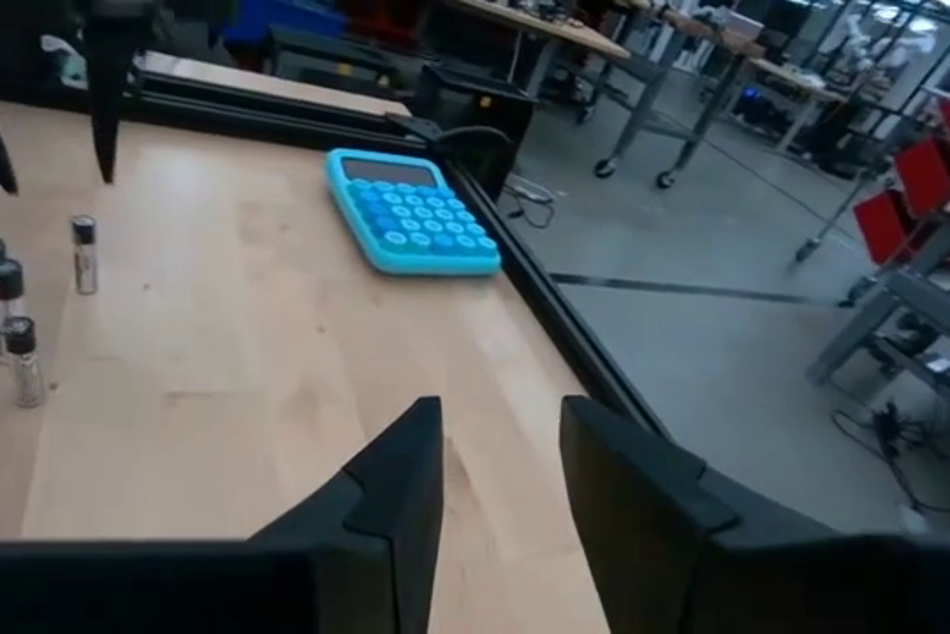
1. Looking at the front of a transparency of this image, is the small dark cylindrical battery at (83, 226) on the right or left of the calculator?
left
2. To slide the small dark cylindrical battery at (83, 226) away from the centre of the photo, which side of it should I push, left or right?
right
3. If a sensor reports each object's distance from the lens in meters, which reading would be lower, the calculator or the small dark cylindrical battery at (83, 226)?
the small dark cylindrical battery
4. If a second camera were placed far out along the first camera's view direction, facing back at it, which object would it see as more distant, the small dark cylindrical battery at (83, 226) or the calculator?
the small dark cylindrical battery
